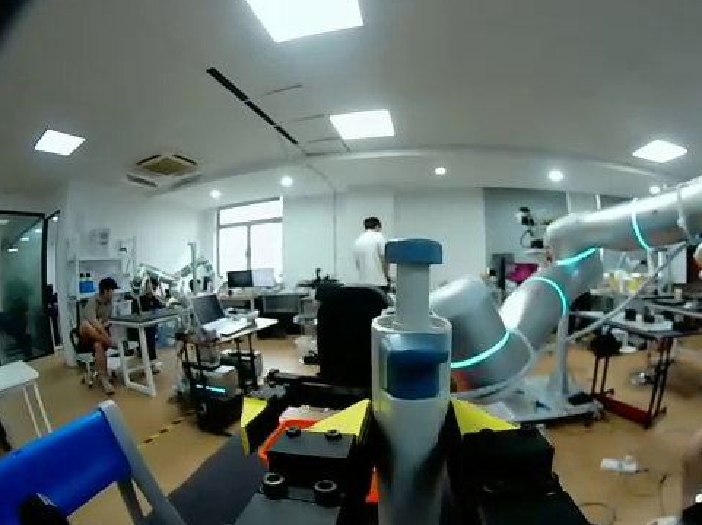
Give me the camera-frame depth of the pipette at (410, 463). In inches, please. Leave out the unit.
3.6
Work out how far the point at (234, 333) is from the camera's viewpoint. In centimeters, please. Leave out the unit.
200.1
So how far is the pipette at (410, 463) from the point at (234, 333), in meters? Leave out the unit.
2.122
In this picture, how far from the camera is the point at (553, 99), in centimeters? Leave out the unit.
208.7
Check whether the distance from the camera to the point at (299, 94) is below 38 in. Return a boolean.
false
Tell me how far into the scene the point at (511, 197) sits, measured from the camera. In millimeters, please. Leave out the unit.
4943
